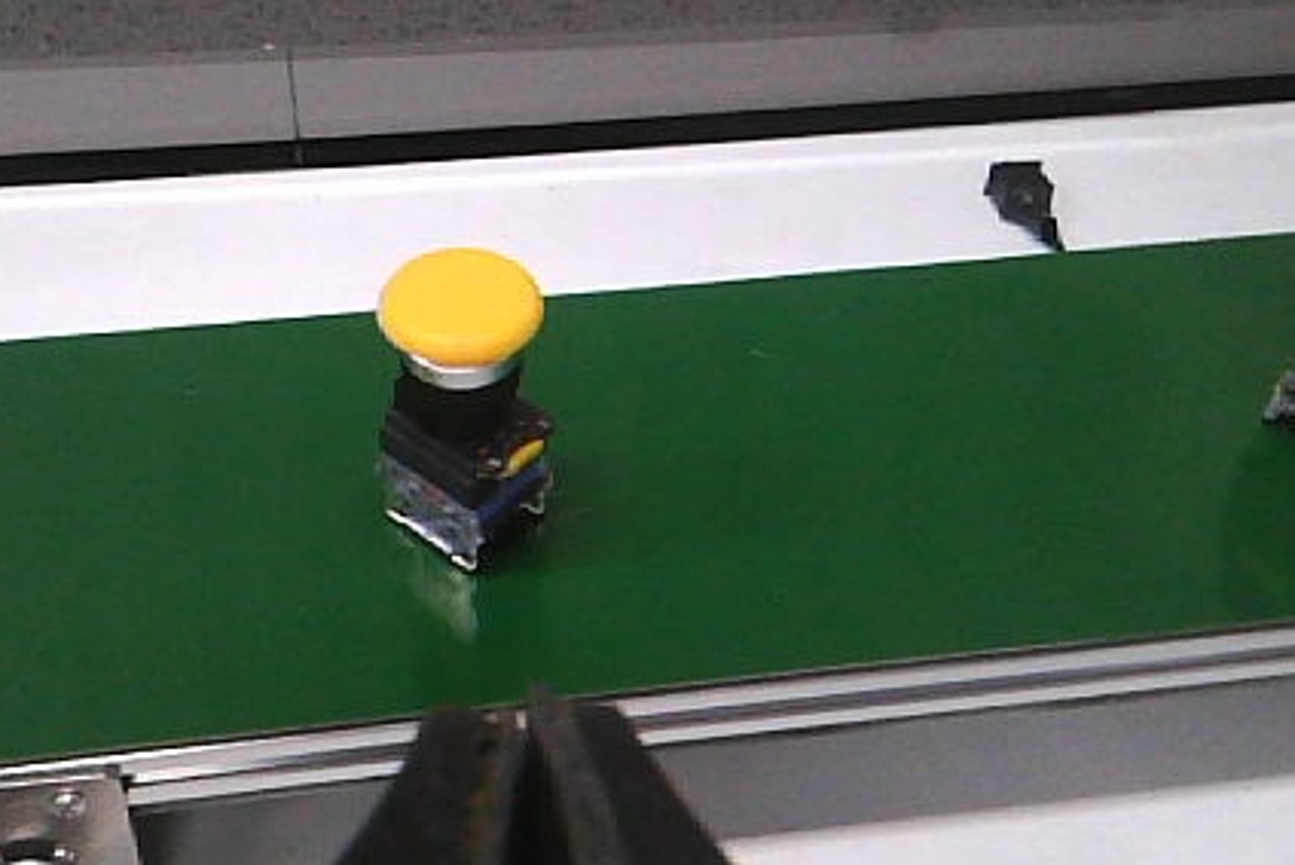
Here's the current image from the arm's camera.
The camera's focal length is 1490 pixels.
Query: Set the gripper width for the yellow button at (462, 307): how wide is it? (Unit: millimeters)
Result: around 36 mm
